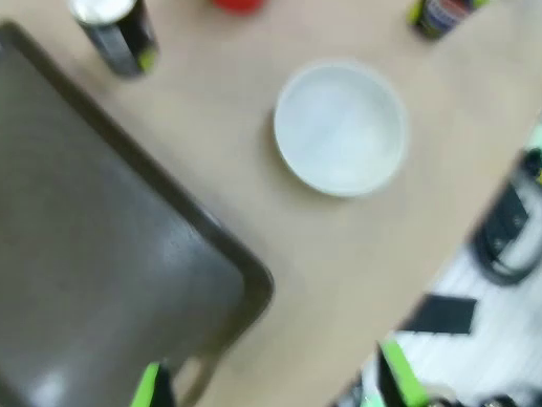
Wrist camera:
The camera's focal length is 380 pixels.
Q: Camera-to-spot at pixel <415, 109> range?
A: 39.3 centimetres
Q: What's the camera's distance to the spot at pixel <505, 163>?
A: 42.4 centimetres
Q: Straight-line distance, the spot at pixel <208, 201> to the spot at pixel <415, 109>?
A: 24.7 centimetres
Q: Please give distance of the spot at pixel <505, 163> from the spot at pixel <107, 148>.
A: 45.7 centimetres
Q: At what distance from the camera does the spot at pixel <214, 82> appear?
A: 33.0 centimetres
Q: Less than 25 centimetres between the lens and the spot at pixel <219, 392>?
A: no
Q: i need the depth for the spot at pixel <107, 148>
A: 29.8 centimetres
Q: how far apart the spot at pixel <214, 82> and the spot at pixel <219, 392>
A: 28.9 centimetres
